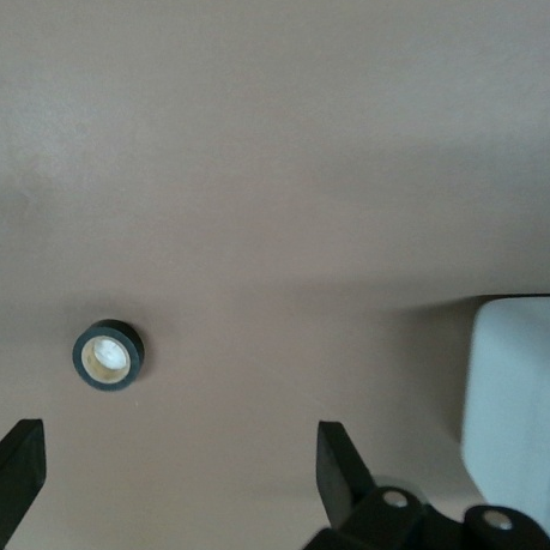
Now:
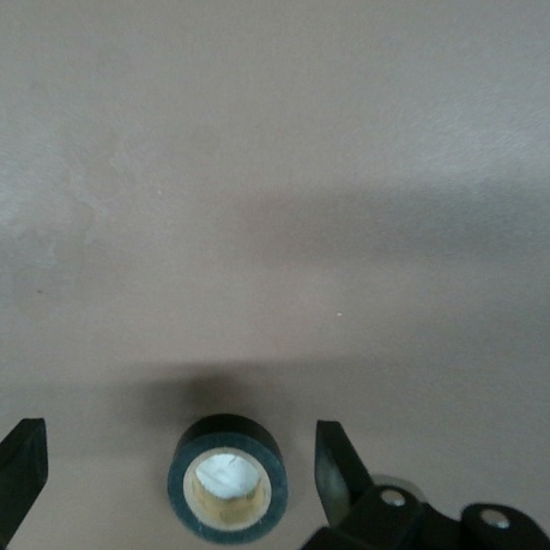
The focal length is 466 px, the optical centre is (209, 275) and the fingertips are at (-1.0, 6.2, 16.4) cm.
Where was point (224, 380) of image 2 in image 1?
[112, 299]
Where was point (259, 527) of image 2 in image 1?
[124, 382]
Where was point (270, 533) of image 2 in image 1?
[130, 385]
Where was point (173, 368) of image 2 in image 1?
[84, 292]
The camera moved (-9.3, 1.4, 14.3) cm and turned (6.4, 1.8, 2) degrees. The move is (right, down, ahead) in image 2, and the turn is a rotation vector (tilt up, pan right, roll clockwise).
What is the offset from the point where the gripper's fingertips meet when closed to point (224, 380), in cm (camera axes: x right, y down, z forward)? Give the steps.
Same point in image 1: (112, 299)
Lens distortion: small
Without the rotation = (112, 299) rotated by (-6.4, -1.8, -2) degrees = (97, 356)
Disparity in x = 97 - 224 = -127 px
Pixels from centre = 97 - 209 = -112 px
Depth = (focal length * move right - pixels from centre * move ahead) / disparity = (466 * (-9.3) - (-112) * 14.3) / (-127) = (-4333.8 - (-1601.6)) / (-127) = -2732.2 / (-127) = 21.5 cm
Right of the camera = (x - centre x) * depth / focal length = (224 - 209) * 21.5 / 466 = 0.7 cm
Down from the camera = (y - centre y) * depth / focal length = (380 - 275) * 21.5 / 466 = 4.8 cm
Offset = (right, down, depth) - fingertips = (0.7, 4.8, 21.5) - (-1.0, 6.2, 16.4) = (1.7, -1.4, 5.1) cm
Would the fingertips close on that exact spot? no
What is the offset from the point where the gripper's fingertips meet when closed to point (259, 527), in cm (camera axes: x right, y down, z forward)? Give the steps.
Same point in image 1: (124, 382)
Lens distortion: small
Without the rotation = (124, 382) rotated by (-6.4, -1.8, -2) degrees = (111, 443)
Disparity in x = 111 - 259 = -148 px
Pixels from centre = 111 - 209 = -98 px
Depth = (focal length * move right - pixels from centre * move ahead) / disparity = (466 * (-9.3) - (-98) * 14.3) / (-148) = (-4333.8 - (-1401.4)) / (-148) = -2932.4 / (-148) = 19.8 cm
Right of the camera = (x - centre x) * depth / focal length = (259 - 209) * 19.8 / 466 = 2.1 cm
Down from the camera = (y - centre y) * depth / focal length = (527 - 275) * 19.8 / 466 = 10.7 cm
Offset = (right, down, depth) - fingertips = (2.1, 10.7, 19.8) - (-1.0, 6.2, 16.4) = (3.1, 4.5, 3.4) cm
Would the fingertips close on that exact spot? no
